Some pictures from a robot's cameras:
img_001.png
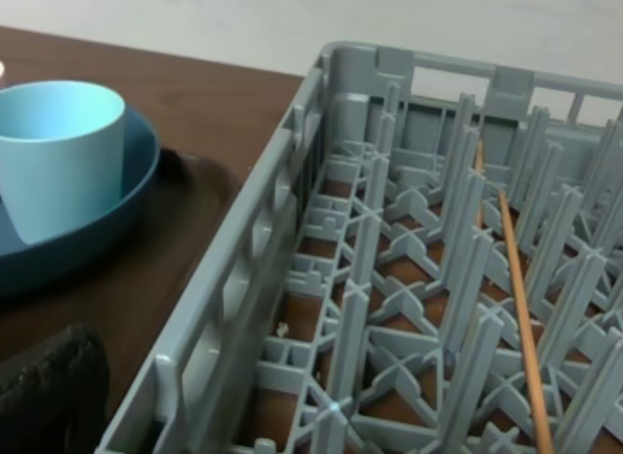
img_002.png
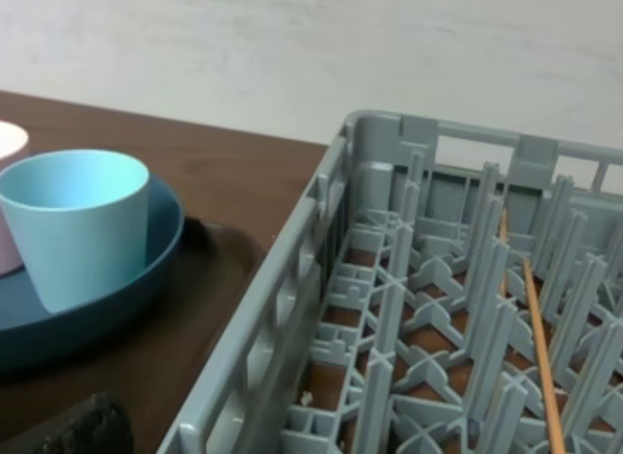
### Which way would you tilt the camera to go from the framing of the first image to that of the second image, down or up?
up

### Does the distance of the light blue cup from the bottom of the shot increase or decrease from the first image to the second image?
decrease

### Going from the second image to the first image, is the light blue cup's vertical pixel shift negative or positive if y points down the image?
negative

